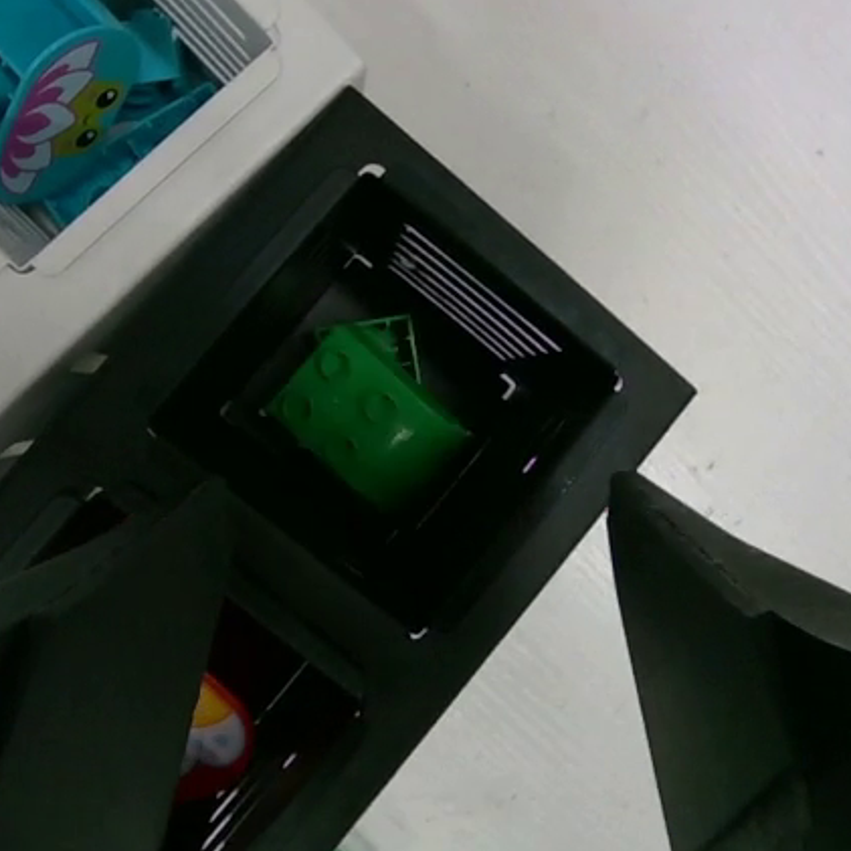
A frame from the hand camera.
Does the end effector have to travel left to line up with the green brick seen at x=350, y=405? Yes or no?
yes
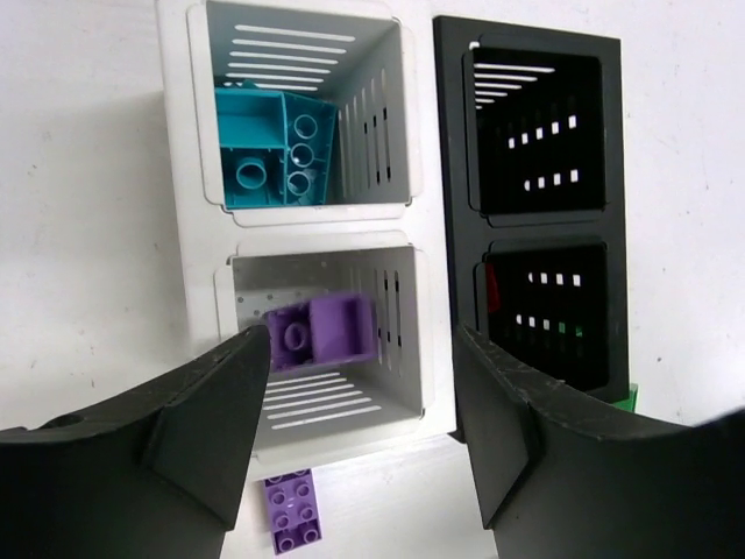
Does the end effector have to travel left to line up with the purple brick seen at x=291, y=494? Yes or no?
yes
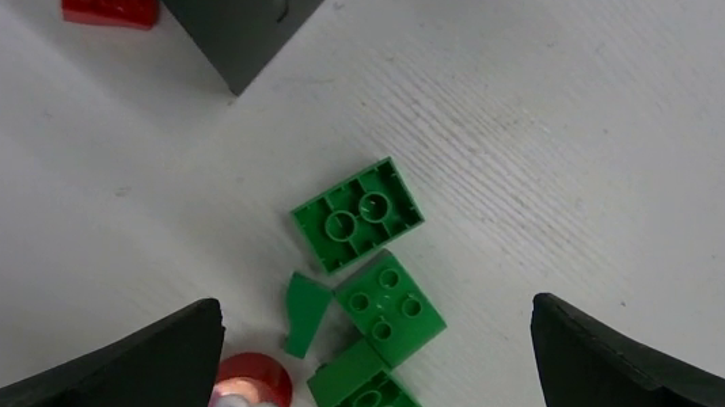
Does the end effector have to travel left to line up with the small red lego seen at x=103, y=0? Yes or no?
yes
